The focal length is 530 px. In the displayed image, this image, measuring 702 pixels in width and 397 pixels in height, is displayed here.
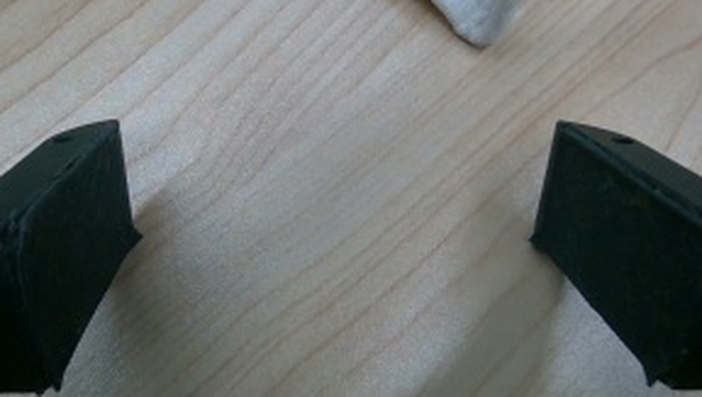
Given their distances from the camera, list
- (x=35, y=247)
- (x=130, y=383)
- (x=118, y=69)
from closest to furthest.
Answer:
(x=35, y=247), (x=130, y=383), (x=118, y=69)

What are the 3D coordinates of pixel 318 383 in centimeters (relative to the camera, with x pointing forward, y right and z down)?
(9.3, -0.6, 3.2)

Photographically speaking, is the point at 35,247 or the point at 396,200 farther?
the point at 396,200

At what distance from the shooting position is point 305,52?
11.6cm

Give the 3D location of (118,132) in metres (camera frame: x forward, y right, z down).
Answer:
(0.083, -0.038, -0.011)

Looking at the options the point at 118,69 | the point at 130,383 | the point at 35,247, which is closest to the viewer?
the point at 35,247

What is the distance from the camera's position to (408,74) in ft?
0.384

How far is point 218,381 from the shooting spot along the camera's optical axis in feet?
0.298

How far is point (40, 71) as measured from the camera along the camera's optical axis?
107 mm

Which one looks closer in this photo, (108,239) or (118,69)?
(108,239)

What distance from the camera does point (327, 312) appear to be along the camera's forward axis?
0.097m

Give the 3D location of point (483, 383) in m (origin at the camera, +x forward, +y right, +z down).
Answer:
(0.096, 0.023, 0.032)

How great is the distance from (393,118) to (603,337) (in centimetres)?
5.7

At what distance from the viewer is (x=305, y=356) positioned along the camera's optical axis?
3.70 inches

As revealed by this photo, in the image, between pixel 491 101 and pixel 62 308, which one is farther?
pixel 491 101

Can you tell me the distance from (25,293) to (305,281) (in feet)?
0.165

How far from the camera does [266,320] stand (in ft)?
0.313

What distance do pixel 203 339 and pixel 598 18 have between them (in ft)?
0.373

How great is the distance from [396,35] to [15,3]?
0.088 m

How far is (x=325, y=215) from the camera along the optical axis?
0.340 feet

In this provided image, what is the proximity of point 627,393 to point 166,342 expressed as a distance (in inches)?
3.19

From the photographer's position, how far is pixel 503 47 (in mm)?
122

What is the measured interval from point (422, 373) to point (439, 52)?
0.225ft
